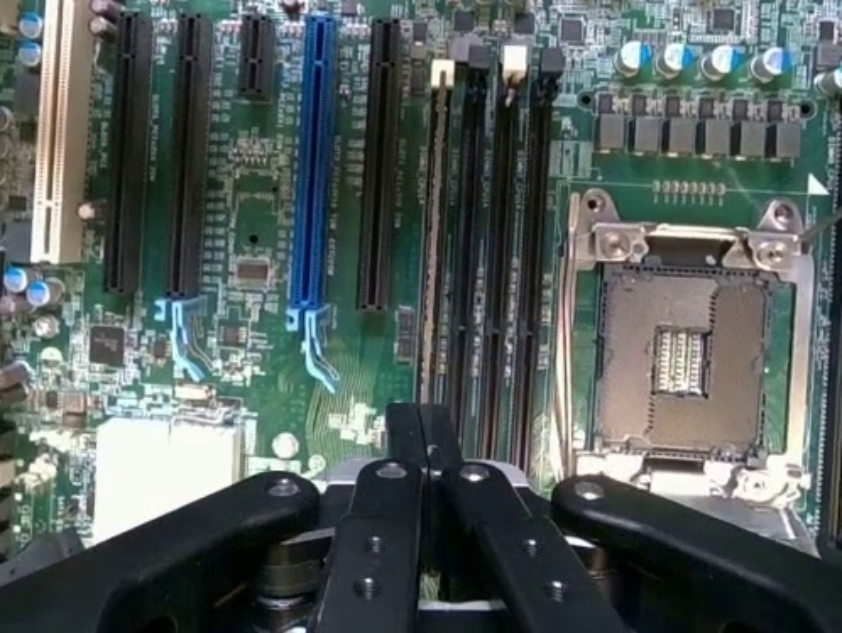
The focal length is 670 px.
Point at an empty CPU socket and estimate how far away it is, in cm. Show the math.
Position in the image: (680, 347)
Opposite edges: (676, 452), (687, 272)
Size in the image = √((687 - 676)² + (452 - 272)²) = 180 px
Real size ≈ 5.6 cm
Distance from the camera = focal length · real size / size in the image = 670 · 5.6 / 180 = 20.8 cm
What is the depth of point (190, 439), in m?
0.214
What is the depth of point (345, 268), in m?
0.213
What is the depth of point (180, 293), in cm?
20.8
